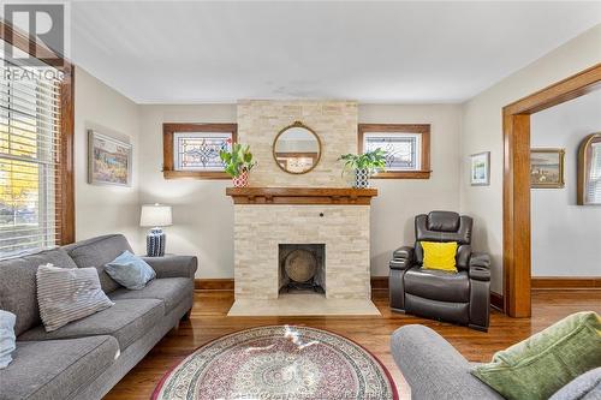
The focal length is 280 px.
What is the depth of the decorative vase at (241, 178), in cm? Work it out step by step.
Edges: (242, 170), (242, 187)
Actual size ~ 21.7 cm
Apparent size = 187 - 170 = 17 px
Depth = focal length * actual size / apparent size = 280 * 21.7 / 17 = 357.4 cm
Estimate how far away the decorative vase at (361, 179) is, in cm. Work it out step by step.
Edges: (361, 168), (361, 188)
Actual size ~ 25.8 cm
Apparent size = 188 - 168 = 20 px
Depth = focal length * actual size / apparent size = 280 * 25.8 / 20 = 361.2 cm
